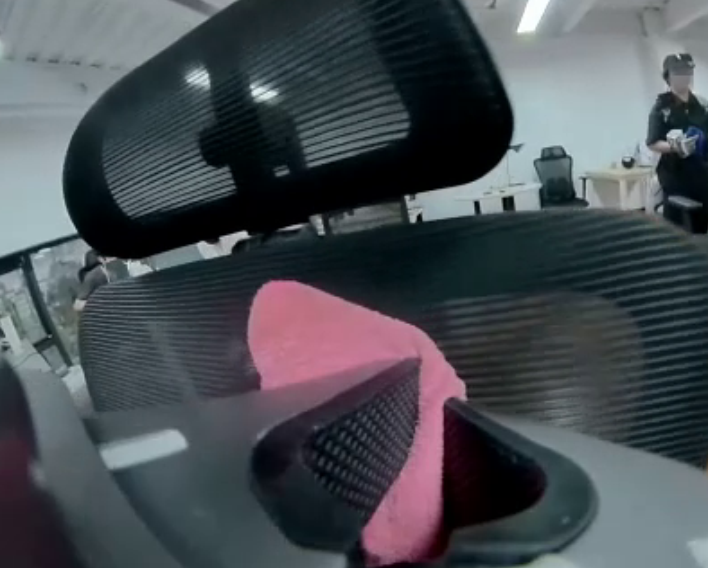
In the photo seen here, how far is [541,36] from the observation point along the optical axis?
188.6 centimetres

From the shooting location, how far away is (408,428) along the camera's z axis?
0.113 meters

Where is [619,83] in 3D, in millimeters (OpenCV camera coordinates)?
(3116, -2377, 1684)

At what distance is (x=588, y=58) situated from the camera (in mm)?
1739

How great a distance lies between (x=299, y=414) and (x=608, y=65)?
14.028 feet

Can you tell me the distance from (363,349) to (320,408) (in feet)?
0.189

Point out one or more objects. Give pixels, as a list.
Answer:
- cloth (340, 346)
- mesh (608, 319)

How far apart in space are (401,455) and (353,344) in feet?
0.179

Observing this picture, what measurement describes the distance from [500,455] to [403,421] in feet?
0.149

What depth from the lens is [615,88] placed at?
5.698 ft

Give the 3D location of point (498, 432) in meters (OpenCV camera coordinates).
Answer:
(0.041, 0.048, 0.073)

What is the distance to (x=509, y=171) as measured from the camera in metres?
2.598

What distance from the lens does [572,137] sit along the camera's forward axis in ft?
7.325

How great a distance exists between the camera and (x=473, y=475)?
0.089 metres

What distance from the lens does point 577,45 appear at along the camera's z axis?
1.730 metres
